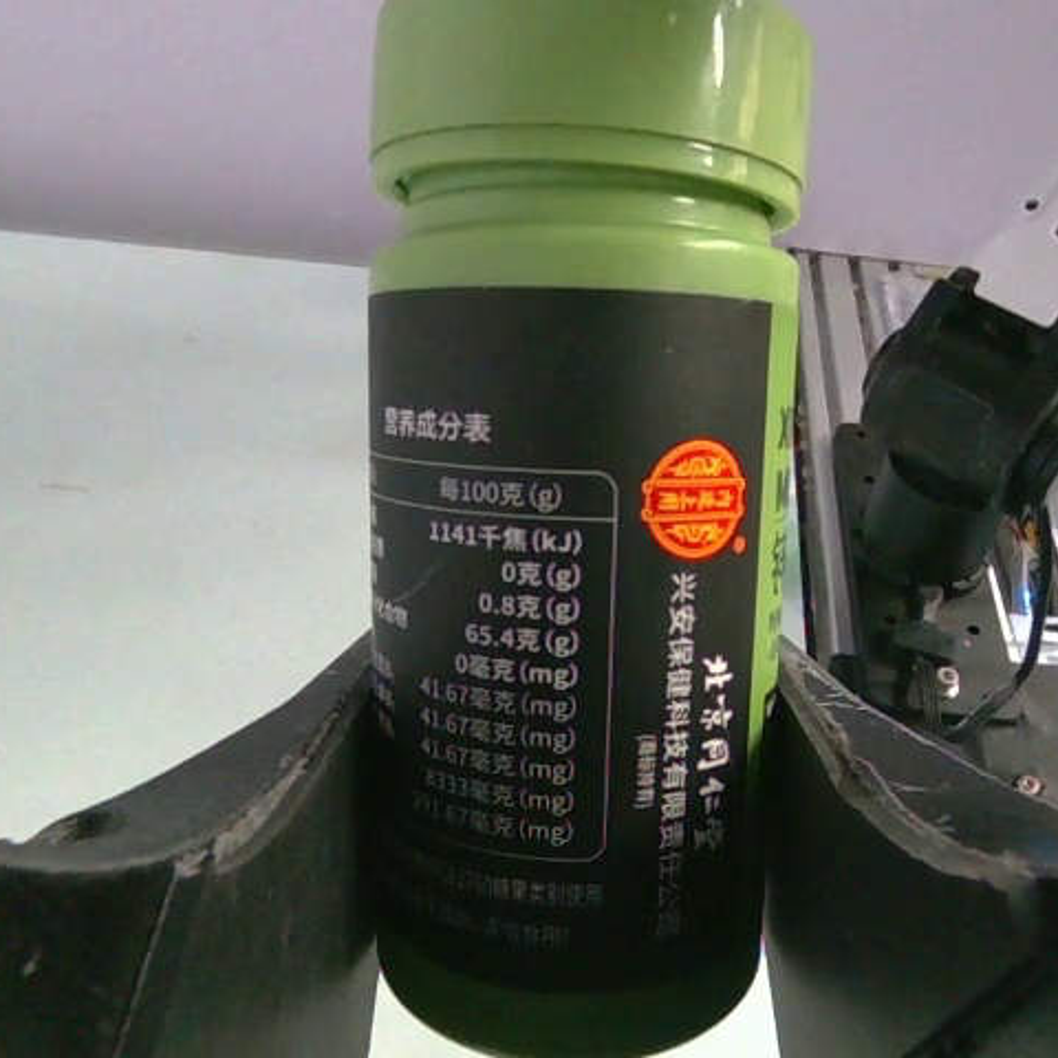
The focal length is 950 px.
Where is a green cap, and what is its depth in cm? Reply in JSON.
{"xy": [655, 87], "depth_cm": 8.7}
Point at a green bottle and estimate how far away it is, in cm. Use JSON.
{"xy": [591, 122], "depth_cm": 8.7}
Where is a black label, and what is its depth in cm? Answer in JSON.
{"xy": [565, 402], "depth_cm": 9.0}
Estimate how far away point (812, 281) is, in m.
0.690
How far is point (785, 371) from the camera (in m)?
0.103
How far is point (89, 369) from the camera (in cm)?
57.0
